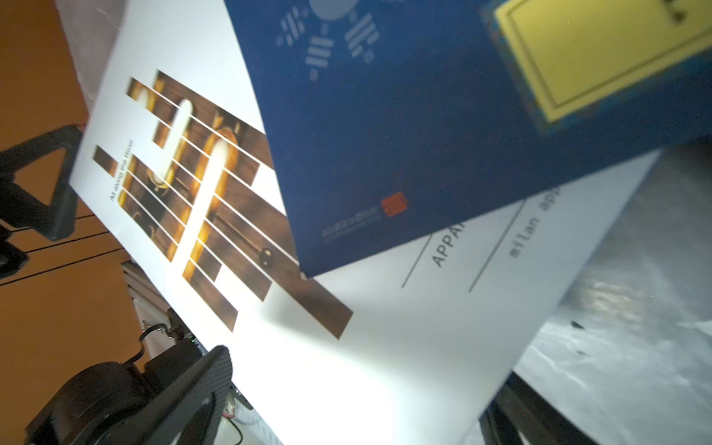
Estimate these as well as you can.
Suppose a calibration error shifted a marker from the dark navy book near (434,108) to the yellow label near (587,47). In which direction is the shift, right or left?
Answer: Right.
If the yellow label near (587,47) stays put and the dark navy book near (434,108) is nudged so they separate, which way is the dark navy book near (434,108) nudged, left or right, as the camera sees it?
Answer: Left.
